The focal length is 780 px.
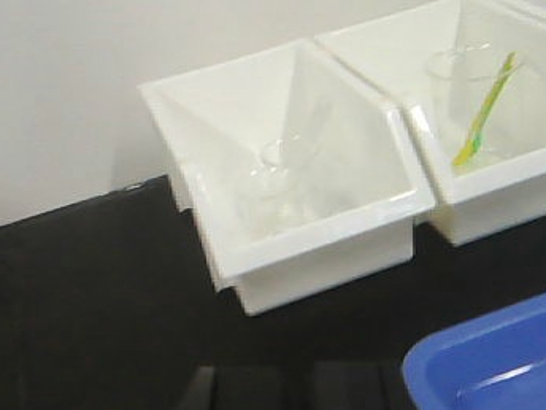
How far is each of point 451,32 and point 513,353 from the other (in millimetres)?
365

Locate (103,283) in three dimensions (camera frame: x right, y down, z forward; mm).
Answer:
(-133, 63, 624)

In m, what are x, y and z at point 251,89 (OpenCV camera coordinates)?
(-0.018, -0.100, 0.690)

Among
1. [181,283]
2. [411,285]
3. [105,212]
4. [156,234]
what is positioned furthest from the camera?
[105,212]

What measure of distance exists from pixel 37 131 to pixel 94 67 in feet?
0.255

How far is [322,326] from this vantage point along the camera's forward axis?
523mm

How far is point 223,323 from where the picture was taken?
54.7cm

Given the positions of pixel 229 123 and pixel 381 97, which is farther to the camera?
pixel 229 123

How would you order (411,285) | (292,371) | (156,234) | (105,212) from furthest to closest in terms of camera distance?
(105,212)
(156,234)
(411,285)
(292,371)

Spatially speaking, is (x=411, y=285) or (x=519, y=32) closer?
(x=411, y=285)

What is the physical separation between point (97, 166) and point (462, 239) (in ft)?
1.177

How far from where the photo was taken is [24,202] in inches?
29.26

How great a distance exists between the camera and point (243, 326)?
1.774 ft

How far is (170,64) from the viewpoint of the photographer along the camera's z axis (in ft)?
2.381

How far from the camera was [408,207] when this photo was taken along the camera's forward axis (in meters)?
0.519

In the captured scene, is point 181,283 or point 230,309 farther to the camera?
point 181,283

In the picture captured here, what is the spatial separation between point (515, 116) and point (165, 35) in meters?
0.313

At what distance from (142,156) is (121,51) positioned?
0.103 meters

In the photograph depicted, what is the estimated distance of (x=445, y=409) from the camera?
15.77 inches

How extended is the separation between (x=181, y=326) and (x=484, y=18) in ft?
1.217

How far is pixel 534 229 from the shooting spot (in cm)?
56.8

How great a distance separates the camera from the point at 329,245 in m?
0.513

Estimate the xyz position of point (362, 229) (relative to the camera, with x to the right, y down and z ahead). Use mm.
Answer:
(60, 17, 514)
